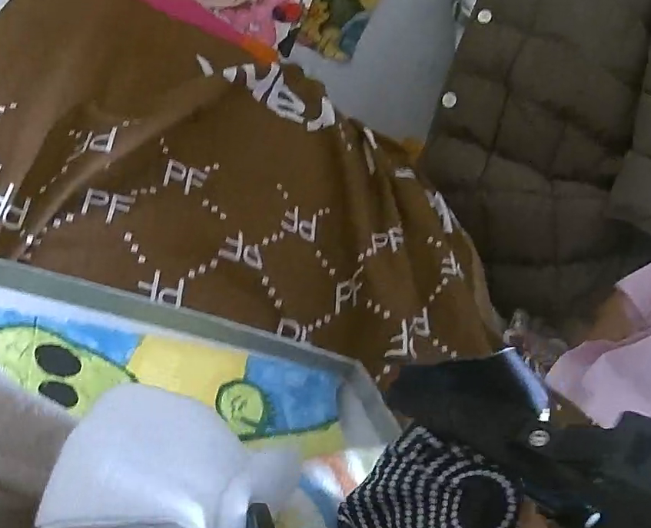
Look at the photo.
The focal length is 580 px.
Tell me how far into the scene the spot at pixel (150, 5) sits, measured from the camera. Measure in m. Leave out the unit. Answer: 0.510
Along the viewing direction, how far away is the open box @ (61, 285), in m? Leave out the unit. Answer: 0.288
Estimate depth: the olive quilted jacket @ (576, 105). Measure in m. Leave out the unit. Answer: 0.681
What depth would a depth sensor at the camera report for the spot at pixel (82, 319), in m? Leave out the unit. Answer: 0.298
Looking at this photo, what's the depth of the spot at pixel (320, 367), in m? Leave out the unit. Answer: 0.377
